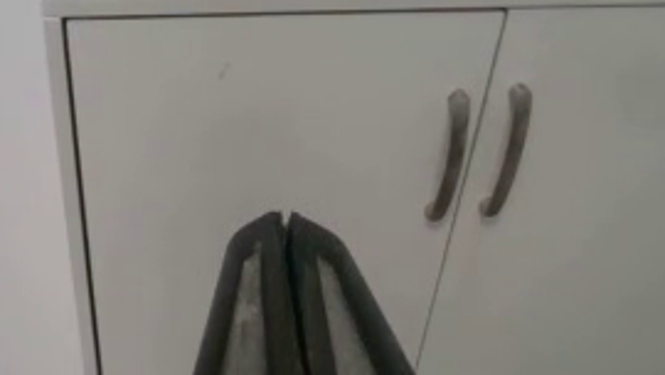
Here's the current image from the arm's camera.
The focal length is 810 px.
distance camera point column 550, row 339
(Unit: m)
0.564 m
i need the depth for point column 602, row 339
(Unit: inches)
22.6 in
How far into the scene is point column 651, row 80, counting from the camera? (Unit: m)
0.461 m
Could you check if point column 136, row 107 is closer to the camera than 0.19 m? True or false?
false
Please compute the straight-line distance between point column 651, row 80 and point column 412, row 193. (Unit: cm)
13.6 cm
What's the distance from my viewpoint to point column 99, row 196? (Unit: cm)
40.5 cm
